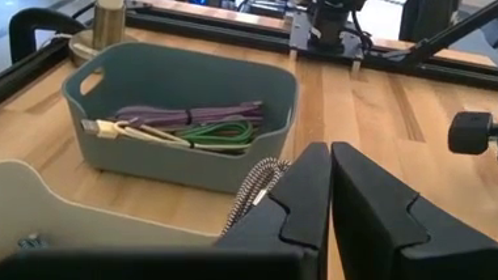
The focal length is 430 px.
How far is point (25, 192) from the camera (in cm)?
27.2
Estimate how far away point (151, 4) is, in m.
0.799
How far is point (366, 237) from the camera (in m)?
0.073
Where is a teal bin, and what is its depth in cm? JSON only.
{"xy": [163, 77], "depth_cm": 48.2}
